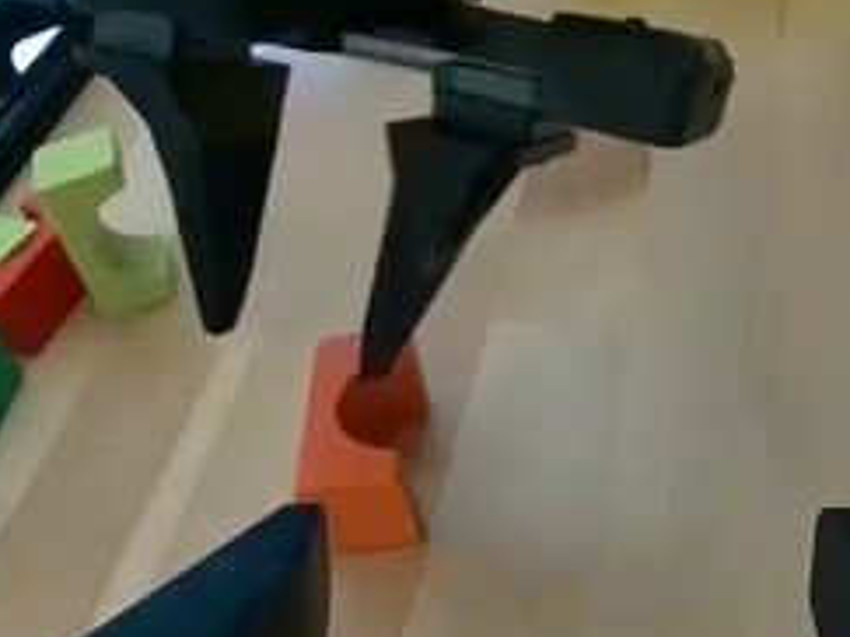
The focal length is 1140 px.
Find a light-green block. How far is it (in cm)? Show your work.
Location: (124, 260)
Opposite edges: (62, 141), (146, 310)
Apparent span = √((146 − 62)² + (310 − 141)²) = 189 px
Real span ≈ 6.7 cm
Depth = focal length × real span ÷ apparent span = 1140 × 6.7 ÷ 189 = 40.4 cm
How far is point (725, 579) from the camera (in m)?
0.294
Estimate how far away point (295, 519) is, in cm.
10.2
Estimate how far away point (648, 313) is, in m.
0.369
